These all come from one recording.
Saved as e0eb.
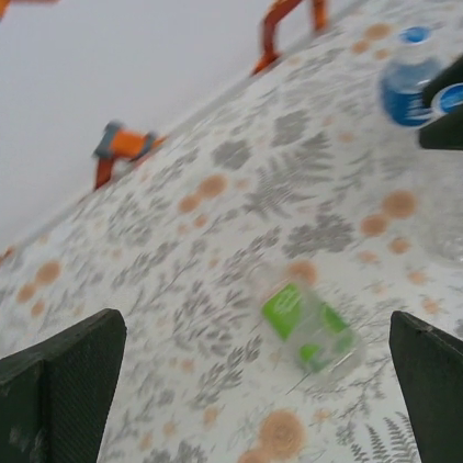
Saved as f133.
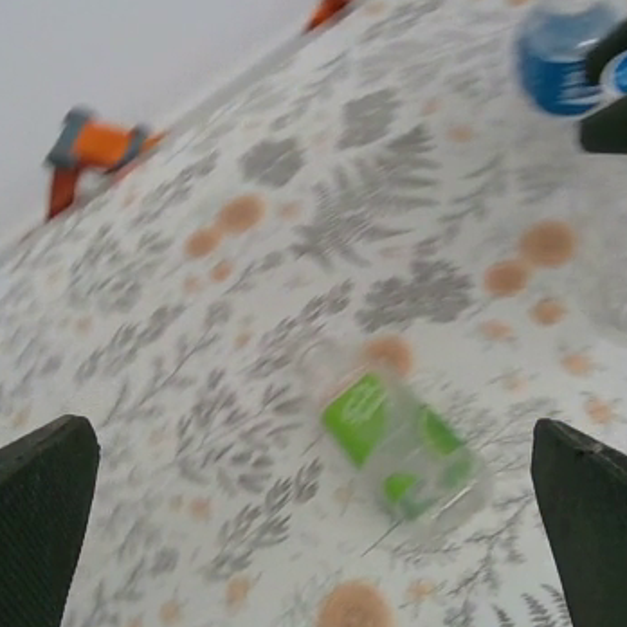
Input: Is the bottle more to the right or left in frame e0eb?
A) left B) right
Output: B
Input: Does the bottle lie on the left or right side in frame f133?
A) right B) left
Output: A
